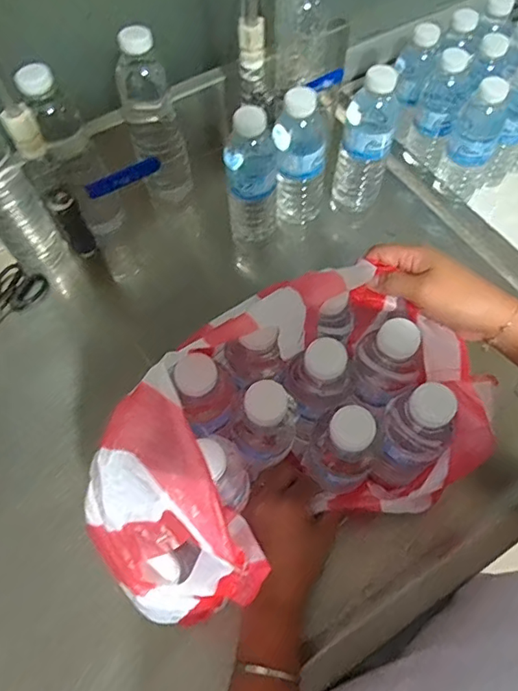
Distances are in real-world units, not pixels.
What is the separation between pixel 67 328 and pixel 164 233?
188 millimetres

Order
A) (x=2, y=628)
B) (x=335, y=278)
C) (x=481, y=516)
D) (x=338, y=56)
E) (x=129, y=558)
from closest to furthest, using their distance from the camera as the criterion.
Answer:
(x=129, y=558) < (x=335, y=278) < (x=2, y=628) < (x=481, y=516) < (x=338, y=56)

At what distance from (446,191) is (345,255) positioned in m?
0.154

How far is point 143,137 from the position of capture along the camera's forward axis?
1.919ft

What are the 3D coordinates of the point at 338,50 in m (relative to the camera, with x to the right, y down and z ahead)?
(0.107, -0.399, 0.681)

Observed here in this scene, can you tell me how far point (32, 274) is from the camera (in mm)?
616

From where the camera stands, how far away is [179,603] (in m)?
0.318

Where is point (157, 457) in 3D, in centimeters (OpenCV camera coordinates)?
(-5.7, 6.3, 28.6)

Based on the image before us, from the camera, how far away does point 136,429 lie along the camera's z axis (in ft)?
0.948

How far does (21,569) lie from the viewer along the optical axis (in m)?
0.497

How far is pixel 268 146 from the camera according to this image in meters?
0.525

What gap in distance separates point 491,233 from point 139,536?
551 mm

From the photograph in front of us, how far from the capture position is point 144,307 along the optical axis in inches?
28.84

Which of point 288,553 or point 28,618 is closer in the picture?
point 288,553

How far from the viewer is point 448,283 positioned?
40.7 centimetres

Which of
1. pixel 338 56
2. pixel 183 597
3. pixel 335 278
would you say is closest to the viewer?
pixel 183 597

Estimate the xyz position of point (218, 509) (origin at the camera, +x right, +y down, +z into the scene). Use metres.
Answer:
(-0.024, 0.095, 0.294)

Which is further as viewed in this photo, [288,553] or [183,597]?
[288,553]

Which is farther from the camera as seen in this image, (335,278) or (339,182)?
(339,182)

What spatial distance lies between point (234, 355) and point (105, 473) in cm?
17.7

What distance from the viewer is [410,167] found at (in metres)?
0.686

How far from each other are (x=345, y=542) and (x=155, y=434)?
27.4 centimetres

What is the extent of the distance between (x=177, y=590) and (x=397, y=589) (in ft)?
0.783
